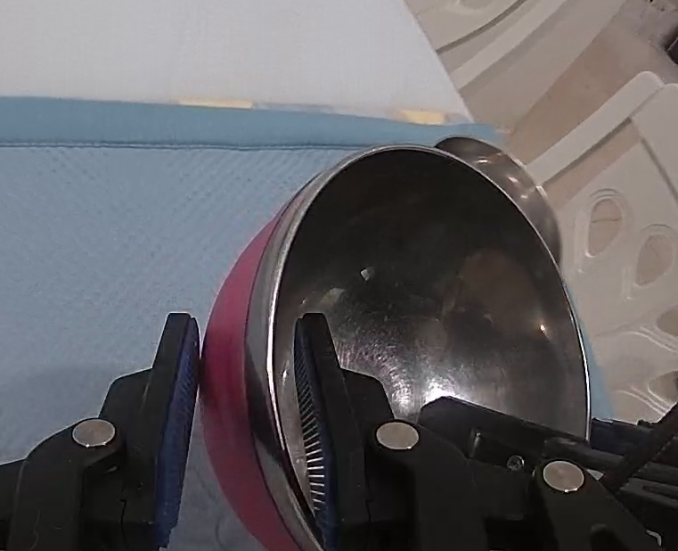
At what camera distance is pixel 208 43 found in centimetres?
36.4

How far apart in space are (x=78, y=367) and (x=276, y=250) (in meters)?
0.169

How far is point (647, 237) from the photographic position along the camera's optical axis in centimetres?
42.9

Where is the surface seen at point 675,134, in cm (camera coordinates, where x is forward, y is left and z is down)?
(39.4, -29.9, -10.5)

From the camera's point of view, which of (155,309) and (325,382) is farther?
(155,309)

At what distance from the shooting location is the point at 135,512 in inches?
2.55

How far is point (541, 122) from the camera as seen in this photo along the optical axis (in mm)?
2058

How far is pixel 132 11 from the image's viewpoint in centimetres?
34.4

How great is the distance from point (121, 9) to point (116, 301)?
0.235 meters

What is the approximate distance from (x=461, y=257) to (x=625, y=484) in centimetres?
8.7

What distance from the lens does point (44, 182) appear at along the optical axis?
0.822 ft

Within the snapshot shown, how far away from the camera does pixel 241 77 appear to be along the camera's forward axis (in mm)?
362

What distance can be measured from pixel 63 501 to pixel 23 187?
236mm

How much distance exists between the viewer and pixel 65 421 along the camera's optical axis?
212mm

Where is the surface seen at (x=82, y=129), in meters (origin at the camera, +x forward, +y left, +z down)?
(0.273, 0.144, -0.080)

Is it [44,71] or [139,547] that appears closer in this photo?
[139,547]

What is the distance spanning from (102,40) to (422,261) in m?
0.286

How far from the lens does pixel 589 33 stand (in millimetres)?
1333

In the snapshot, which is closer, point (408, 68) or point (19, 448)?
point (19, 448)

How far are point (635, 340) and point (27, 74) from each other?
524 millimetres

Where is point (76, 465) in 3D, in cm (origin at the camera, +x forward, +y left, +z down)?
(6.6, 3.5, 2.8)

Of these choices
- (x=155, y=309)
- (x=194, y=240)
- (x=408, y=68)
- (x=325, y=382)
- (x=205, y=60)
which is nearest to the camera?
(x=325, y=382)

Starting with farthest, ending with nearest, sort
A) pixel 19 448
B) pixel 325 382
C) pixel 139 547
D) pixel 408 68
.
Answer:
1. pixel 408 68
2. pixel 19 448
3. pixel 325 382
4. pixel 139 547
